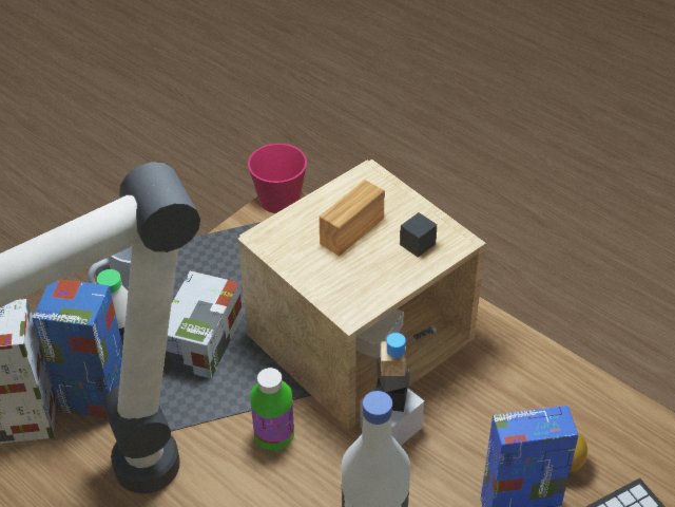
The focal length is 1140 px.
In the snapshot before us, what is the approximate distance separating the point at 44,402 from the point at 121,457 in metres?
0.126

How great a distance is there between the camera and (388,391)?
143.7cm

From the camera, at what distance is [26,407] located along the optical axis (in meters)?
1.456

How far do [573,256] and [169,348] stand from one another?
157.0 centimetres

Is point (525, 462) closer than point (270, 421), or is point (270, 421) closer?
point (525, 462)

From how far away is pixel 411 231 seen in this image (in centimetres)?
144.4

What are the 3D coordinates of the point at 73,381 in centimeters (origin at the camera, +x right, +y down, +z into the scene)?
(-34.2, 16.6, 148.0)

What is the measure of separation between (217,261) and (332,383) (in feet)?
1.126

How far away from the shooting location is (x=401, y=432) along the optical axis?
1.475m

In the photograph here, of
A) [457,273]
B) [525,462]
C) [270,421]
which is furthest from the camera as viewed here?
[457,273]

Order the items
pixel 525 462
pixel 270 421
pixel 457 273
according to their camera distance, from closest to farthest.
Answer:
pixel 525 462 → pixel 270 421 → pixel 457 273

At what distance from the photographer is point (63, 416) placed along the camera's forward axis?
5.030 ft

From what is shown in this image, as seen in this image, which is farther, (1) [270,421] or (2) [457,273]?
(2) [457,273]

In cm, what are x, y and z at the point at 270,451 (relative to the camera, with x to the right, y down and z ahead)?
(-8.7, 25.8, 149.1)

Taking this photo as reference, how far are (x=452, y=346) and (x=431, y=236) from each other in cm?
20.8

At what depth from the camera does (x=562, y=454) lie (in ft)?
4.309

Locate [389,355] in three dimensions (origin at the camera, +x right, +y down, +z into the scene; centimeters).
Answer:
(6.4, 12.4, 139.8)

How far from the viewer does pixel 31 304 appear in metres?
2.787

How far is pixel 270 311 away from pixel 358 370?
15.1cm

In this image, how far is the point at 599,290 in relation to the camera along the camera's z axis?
9.191 ft

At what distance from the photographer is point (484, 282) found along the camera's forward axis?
9.266ft

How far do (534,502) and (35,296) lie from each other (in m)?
1.741
